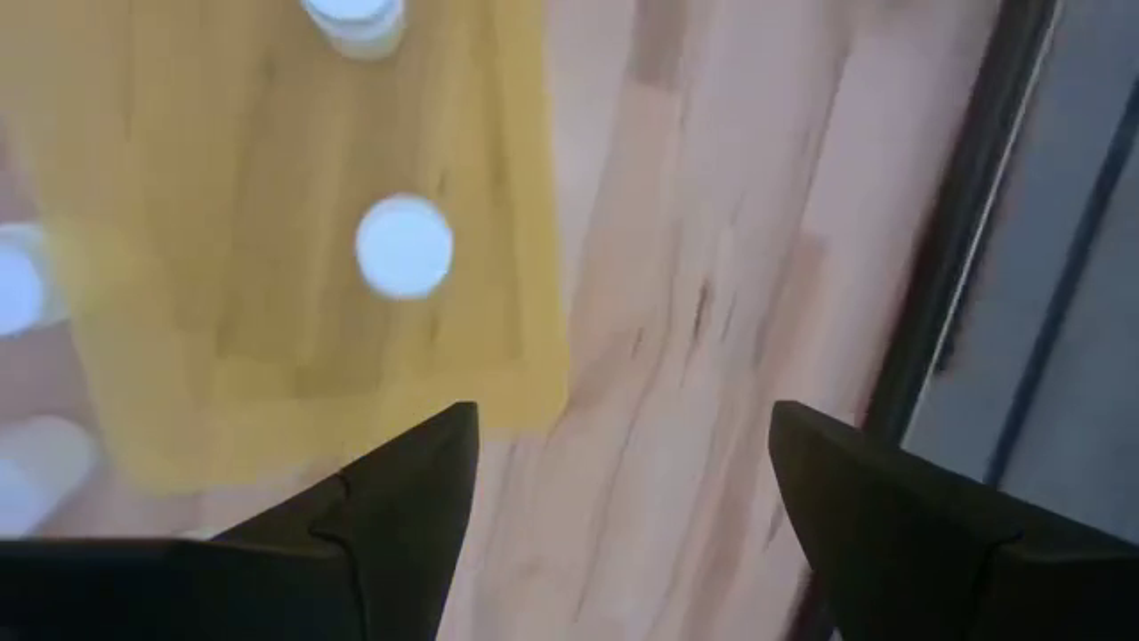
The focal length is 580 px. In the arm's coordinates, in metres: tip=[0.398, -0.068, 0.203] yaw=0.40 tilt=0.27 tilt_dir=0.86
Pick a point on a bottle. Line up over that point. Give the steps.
Bottle: at (29, 292)
Spot straight below the gripper: (498, 266)
Offset right in the image: about -0.172 m
Offset up in the image: about 0.006 m, after correcting for the viewing angle (in raw pixels, the point is below the landing spot)
Image right, in the arm's axes = (cos(yaw), sin(yaw)) = (cos(0.40), sin(0.40)) = (0.921, 0.389)
Image up, in the arm's axes = (-sin(yaw), cos(yaw)) = (-0.389, 0.921)
Move = offset right * image right + offset up * image up = -0.172 * (0.921, 0.389) + 0.006 * (-0.389, 0.921) = (-0.161, -0.061) m
Target = tip + move = (0.398, -0.068) + (-0.161, -0.061) = (0.237, -0.129) m
Distance to move = sqrt((-0.161)^2 + (-0.061)^2) = 0.172 m
Lined up to begin with (within 0.02 m)? 0.172 >= 0.02, so no
